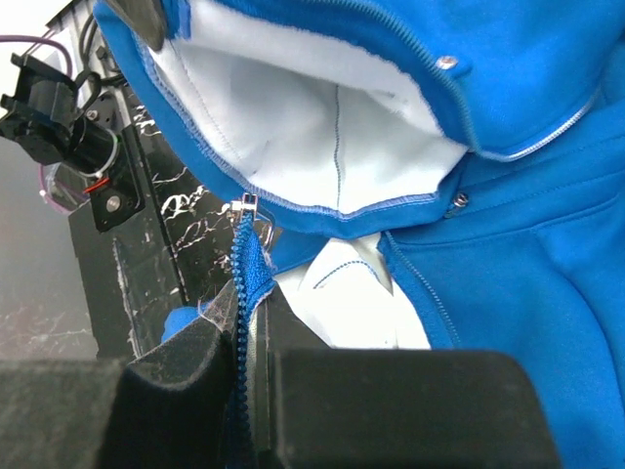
The depth gap between the spot at (67, 402) and the farther metal slider located at (247, 206) is 10.8 centimeters.
How much farther the spot at (147, 186) is than the spot at (535, 140) from the camera: 20.1 centimeters.
The range from the camera to the spot at (170, 315) is 41.0 centimeters.
